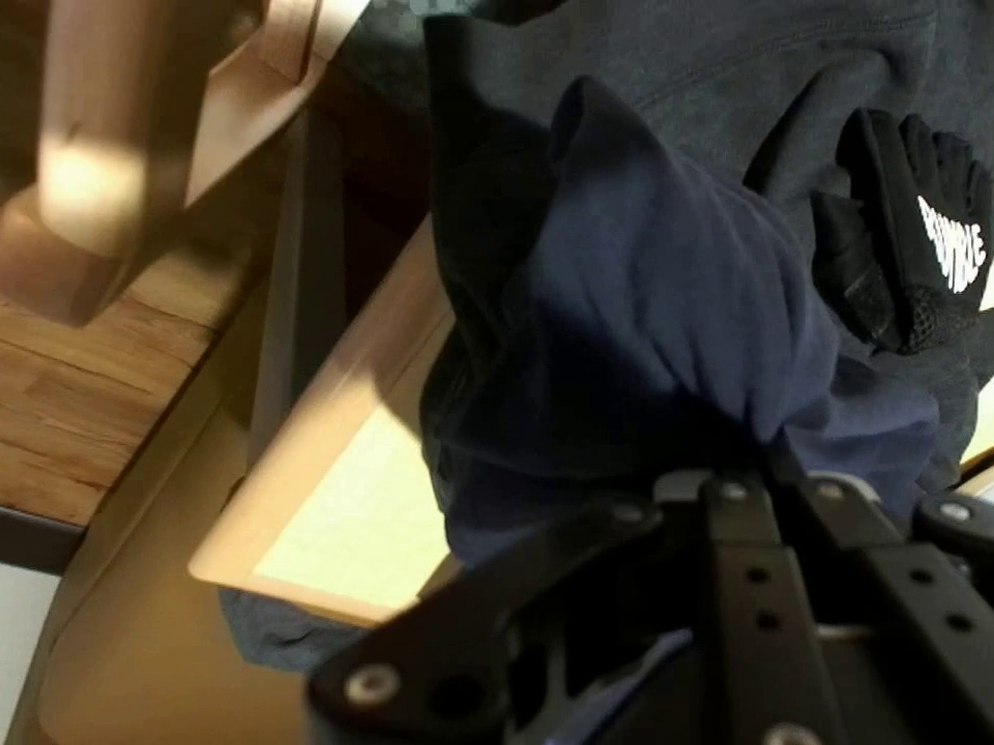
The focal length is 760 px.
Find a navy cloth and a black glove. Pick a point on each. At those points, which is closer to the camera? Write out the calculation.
Navy cloth: at (670, 368), depth ≈ 15.2 cm
Black glove: at (905, 255), depth ≈ 37.5 cm
Compare the depths: 15.2 < 37.5
Closer: navy cloth
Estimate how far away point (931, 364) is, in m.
0.435
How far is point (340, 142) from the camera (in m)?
1.024
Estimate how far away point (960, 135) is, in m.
0.410
